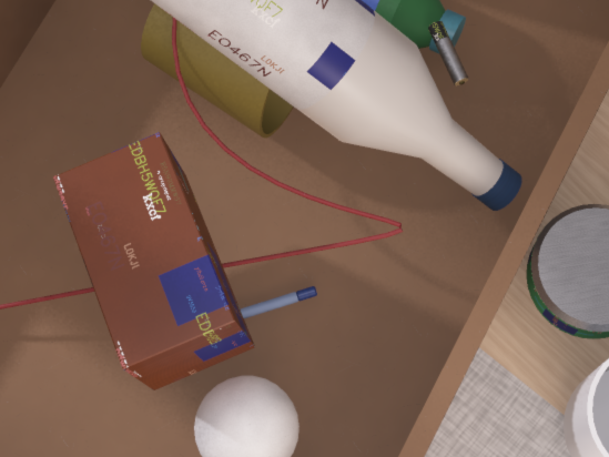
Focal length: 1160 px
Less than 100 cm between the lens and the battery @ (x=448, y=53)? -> yes
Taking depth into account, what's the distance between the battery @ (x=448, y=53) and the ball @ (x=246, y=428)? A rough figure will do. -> 28 cm
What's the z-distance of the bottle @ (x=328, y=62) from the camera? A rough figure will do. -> 67 cm
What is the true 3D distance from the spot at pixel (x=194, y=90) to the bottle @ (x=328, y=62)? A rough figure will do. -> 14 cm
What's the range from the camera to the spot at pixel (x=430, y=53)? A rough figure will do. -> 82 cm
